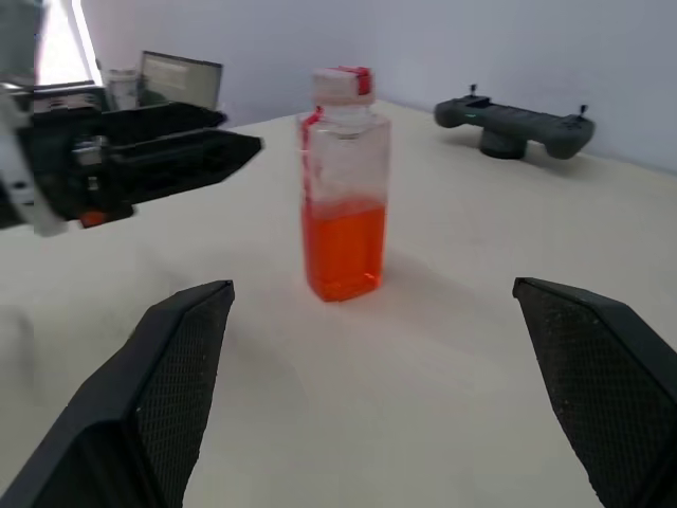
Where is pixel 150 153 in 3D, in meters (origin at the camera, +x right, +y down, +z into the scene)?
(-0.096, -0.052, 0.217)

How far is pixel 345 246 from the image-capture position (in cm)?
30.4

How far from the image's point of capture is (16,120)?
0.640ft

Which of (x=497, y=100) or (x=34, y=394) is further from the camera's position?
(x=497, y=100)

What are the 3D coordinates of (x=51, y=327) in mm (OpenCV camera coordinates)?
(-202, 53, 294)

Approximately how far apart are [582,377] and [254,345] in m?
0.23

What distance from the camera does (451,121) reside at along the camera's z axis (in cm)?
61.6

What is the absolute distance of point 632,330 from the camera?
70 mm

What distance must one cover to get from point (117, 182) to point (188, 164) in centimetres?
3.8

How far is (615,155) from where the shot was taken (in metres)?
0.58

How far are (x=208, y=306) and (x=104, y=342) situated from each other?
9.41 inches

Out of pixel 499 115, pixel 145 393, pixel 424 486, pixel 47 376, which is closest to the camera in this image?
pixel 145 393

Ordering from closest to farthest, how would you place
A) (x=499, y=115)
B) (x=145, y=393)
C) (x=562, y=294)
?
(x=145, y=393) → (x=562, y=294) → (x=499, y=115)

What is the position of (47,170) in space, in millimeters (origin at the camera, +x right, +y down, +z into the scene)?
(-144, -42, 206)

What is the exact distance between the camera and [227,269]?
0.35 m

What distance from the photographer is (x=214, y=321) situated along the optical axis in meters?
0.09

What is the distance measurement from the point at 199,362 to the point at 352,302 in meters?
0.24

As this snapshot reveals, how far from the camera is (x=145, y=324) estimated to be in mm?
74

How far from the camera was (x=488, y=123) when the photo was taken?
0.58m

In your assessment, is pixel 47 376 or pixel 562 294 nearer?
pixel 562 294

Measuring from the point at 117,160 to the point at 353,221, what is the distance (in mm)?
154

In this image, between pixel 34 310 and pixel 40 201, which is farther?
pixel 34 310
